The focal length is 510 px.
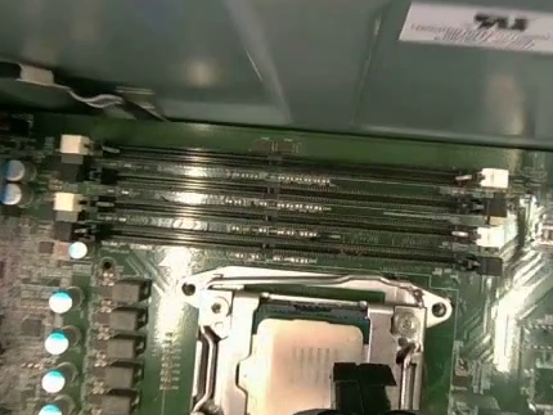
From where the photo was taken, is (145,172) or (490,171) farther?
(145,172)

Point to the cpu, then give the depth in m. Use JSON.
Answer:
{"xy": [362, 379], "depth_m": 0.146}

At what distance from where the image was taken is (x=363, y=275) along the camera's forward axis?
0.192m

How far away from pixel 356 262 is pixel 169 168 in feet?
0.264

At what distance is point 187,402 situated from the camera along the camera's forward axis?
0.656 ft

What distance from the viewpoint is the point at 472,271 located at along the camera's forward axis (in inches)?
7.46

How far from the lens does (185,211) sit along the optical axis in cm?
20.0

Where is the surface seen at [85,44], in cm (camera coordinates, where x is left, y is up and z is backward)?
(4.3, 3.7, -11.8)

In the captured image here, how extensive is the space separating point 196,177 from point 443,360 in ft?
0.386

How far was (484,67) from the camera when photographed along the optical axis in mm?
101

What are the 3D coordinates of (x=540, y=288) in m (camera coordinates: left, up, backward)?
(-0.101, -0.031, -0.187)

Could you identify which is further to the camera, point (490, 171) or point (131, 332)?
point (131, 332)

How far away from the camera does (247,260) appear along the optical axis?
7.76 inches

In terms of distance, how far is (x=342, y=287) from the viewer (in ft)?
0.630

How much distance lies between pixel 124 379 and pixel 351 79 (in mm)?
143

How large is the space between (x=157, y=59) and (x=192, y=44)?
0.019 metres

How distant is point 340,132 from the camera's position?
19.0cm
